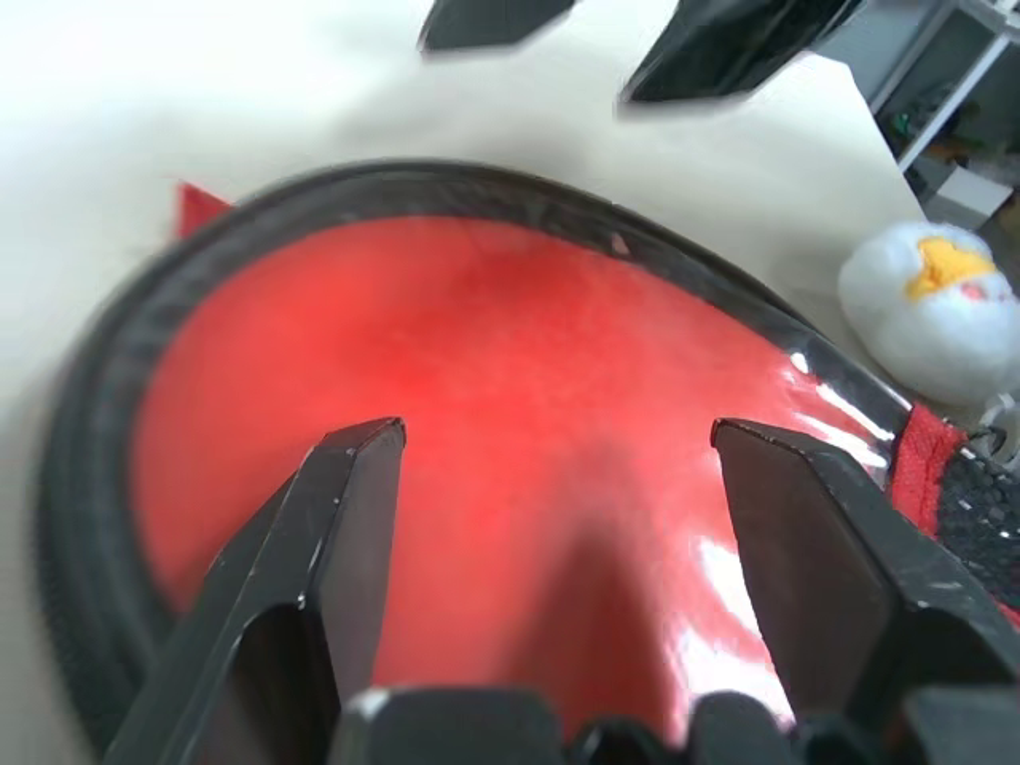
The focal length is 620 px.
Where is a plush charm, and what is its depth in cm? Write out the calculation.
Pixel: (929, 303)
Edges: (887, 229), (983, 400)
Size in the image = sqrt((983 - 887)**2 + (400 - 229)**2) = 196 px
Physical size ~ 6.8 cm
Distance from the camera = focal length * physical size / size in the image = 620 * 6.8 / 196 = 21.5 cm
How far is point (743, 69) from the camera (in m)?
0.134
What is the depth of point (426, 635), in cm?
9.9
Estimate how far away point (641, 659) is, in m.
0.104
